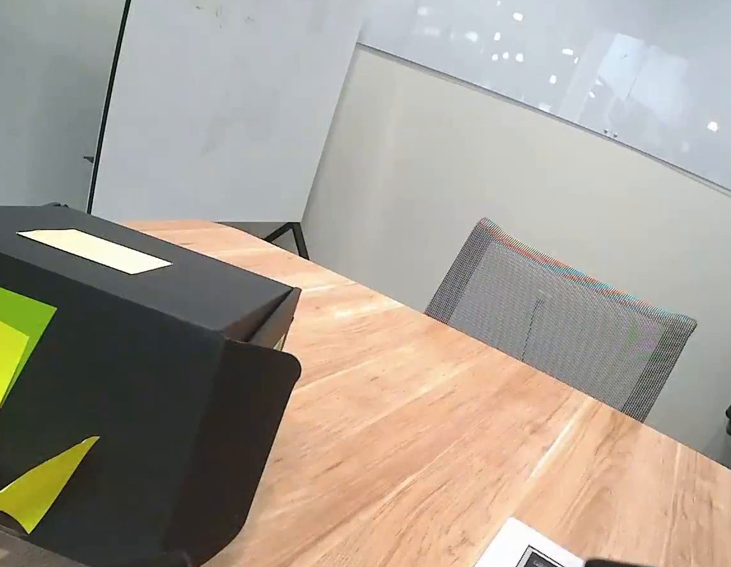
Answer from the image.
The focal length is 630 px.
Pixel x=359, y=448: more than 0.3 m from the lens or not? Yes.
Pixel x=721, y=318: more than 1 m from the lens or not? Yes.
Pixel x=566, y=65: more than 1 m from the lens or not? Yes.
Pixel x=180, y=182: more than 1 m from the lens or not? Yes.
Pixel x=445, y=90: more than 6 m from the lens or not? No.
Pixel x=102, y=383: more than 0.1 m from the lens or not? Yes.
